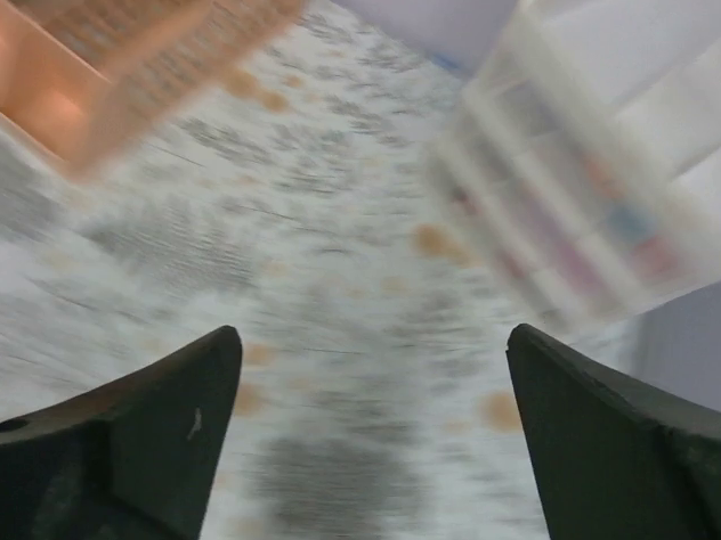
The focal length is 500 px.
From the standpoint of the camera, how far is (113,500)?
7.9cm

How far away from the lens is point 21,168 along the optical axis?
443 mm

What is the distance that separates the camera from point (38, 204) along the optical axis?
43.5 centimetres

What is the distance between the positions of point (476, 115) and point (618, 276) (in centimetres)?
17.5

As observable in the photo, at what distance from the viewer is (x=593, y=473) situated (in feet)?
0.291

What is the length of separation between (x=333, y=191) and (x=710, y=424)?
0.455m

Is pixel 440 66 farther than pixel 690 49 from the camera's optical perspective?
Yes

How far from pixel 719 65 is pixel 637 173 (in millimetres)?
112

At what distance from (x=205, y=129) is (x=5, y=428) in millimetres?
460

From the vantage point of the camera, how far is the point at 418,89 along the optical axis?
587 mm

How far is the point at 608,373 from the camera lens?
99 millimetres

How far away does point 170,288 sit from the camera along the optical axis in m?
0.433

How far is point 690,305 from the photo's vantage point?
55.9 cm

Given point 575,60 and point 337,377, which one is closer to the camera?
point 575,60

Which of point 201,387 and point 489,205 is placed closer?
point 201,387

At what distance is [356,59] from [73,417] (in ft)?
1.877

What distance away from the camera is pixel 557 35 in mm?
338

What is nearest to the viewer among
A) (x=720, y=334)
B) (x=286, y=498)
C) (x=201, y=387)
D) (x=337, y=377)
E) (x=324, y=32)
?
(x=201, y=387)

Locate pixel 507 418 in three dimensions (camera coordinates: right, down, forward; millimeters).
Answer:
(139, 141, 460)

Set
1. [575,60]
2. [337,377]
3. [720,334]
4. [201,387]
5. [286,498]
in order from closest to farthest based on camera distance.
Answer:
1. [201,387]
2. [575,60]
3. [286,498]
4. [337,377]
5. [720,334]

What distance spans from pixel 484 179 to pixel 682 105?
0.562ft

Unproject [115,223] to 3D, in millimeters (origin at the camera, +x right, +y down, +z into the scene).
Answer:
(-217, -41, 444)

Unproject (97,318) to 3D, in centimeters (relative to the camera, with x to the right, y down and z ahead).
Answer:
(-21.6, 4.0, 41.1)
